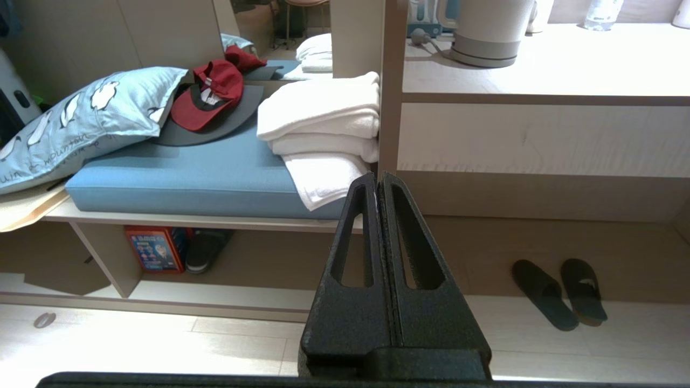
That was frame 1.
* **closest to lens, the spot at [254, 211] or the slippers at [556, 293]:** The spot at [254, 211].
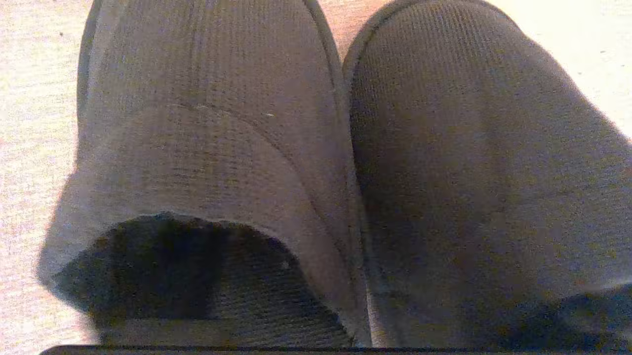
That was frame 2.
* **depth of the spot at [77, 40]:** 0.13 metres.
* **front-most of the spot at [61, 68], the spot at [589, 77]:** The spot at [61, 68].
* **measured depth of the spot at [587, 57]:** 0.19 metres.
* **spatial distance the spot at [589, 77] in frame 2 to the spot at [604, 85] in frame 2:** 0.01 metres.
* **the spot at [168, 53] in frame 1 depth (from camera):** 1.10 metres.
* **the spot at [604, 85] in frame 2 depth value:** 0.19 metres.
